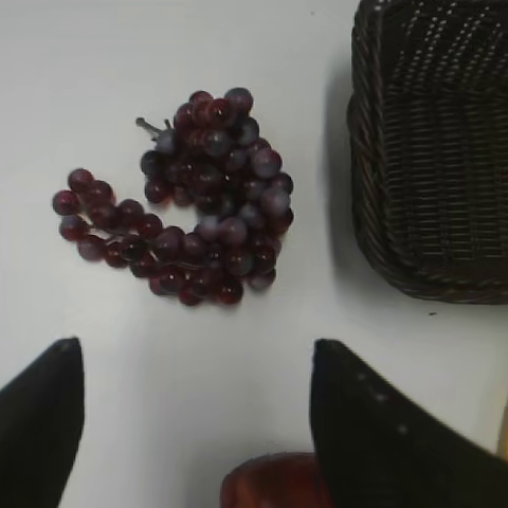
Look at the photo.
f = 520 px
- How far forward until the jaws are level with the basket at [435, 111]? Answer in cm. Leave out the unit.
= 25.5
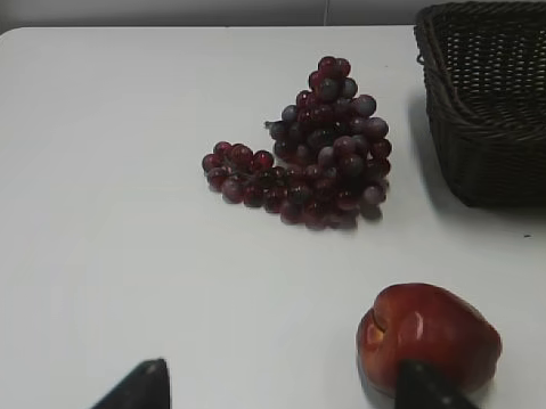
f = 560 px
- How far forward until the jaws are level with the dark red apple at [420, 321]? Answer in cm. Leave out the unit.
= 18.0
